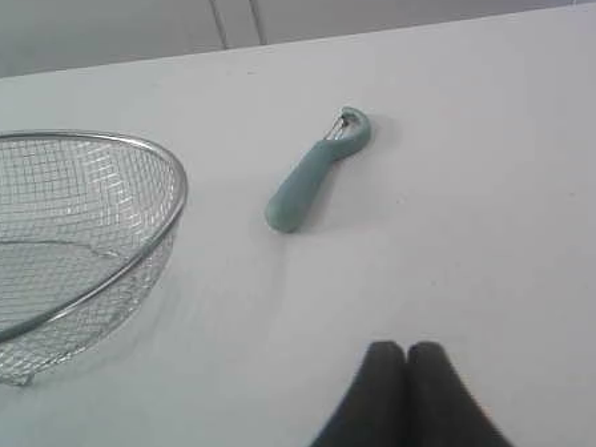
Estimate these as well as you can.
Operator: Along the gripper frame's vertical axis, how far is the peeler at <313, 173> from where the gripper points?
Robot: down 0.060m
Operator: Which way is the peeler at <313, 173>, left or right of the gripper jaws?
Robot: left
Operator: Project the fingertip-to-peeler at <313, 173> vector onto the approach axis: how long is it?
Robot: about 0.347m
